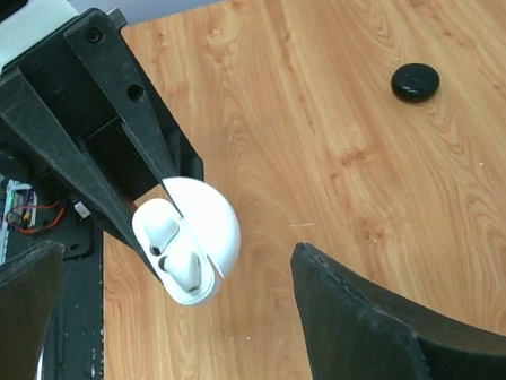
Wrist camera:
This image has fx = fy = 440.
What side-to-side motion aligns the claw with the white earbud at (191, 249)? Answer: 5 mm right
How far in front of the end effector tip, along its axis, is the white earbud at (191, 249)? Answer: 14 mm
